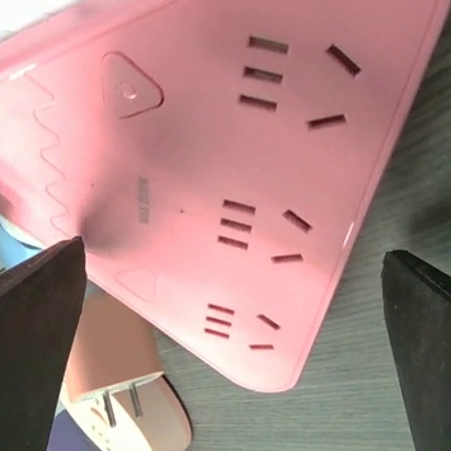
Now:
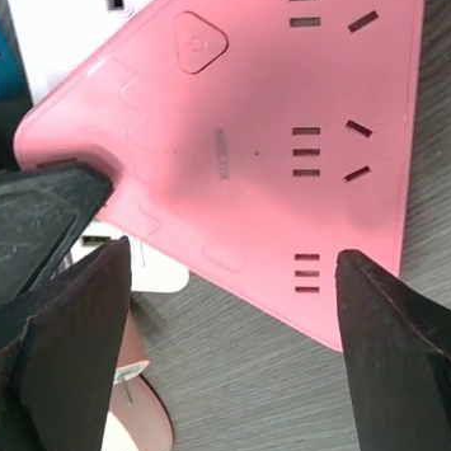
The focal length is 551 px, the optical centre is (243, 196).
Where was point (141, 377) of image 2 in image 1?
[163, 379]
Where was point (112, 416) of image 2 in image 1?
[126, 414]
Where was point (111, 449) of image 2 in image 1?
[121, 448]
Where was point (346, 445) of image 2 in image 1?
out of view
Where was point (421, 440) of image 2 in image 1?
on the gripper
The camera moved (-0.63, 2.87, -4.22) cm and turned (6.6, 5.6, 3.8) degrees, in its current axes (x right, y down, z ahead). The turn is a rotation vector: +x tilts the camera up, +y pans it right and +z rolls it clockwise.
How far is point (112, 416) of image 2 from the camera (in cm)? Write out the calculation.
Same point in image 1: (126, 414)
Lens distortion: small
Corrected for the turn = (126, 414) rotated by (-6.6, -5.6, -3.8) degrees = (78, 508)
Parallax in y = 508 - 416 = 92 px
Pixels from centre = 508 - 196 = 312 px
Depth = (focal length * move down - pixels from centre * move ahead) / parallax = (551 * 2.87 - 312 * (-4.22)) / 92 = (1581.37 - (-1316.64)) / 92 = 2898.01 / 92 = 31.5 cm
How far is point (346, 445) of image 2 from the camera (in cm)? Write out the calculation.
Same point in image 1: out of view, so can't triangulate
Estimated depth ~ 26.2 cm
